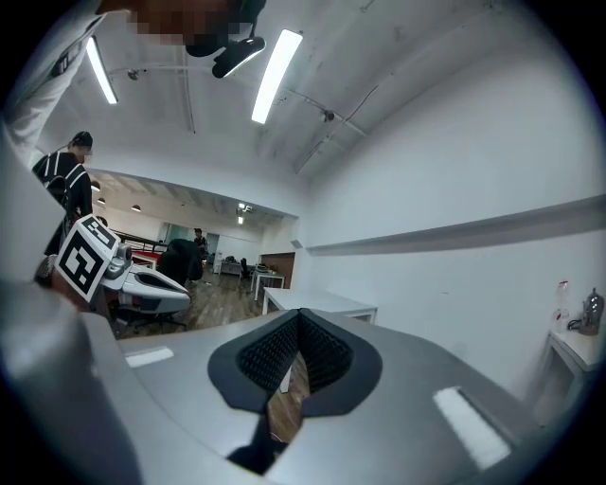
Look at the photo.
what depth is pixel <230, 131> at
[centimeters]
218.2 centimeters
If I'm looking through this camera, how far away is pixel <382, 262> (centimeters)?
143.1 centimeters
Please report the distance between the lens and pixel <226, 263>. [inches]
218.3 inches
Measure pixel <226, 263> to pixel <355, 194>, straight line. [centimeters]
562.3 centimeters
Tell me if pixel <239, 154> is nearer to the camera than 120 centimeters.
no
